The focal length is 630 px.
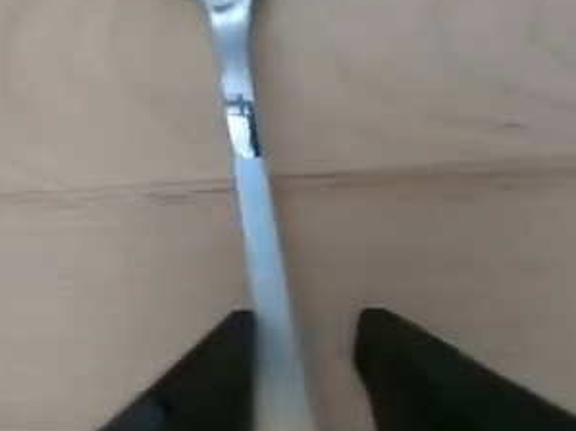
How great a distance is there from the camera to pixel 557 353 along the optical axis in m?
0.10

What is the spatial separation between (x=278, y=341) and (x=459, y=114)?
4.5 cm

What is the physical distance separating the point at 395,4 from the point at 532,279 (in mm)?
46

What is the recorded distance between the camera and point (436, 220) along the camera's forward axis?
0.10 meters

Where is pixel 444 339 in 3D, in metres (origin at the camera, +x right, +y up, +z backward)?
(0.024, -0.019, -0.098)

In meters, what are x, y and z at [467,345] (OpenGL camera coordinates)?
(0.027, -0.020, -0.098)

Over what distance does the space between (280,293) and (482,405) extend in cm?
3.9

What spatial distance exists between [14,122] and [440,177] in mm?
71

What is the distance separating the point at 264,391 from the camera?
0.10 metres

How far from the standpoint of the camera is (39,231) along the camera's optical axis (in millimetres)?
106

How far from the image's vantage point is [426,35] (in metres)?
0.09

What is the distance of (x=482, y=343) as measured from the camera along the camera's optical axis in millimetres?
97

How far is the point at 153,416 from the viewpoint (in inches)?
2.64

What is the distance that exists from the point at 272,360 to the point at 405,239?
0.03 metres

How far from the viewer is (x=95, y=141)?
102mm

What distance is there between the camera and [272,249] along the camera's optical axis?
0.10 metres

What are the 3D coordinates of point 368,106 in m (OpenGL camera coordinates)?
(0.012, 0.016, -0.096)
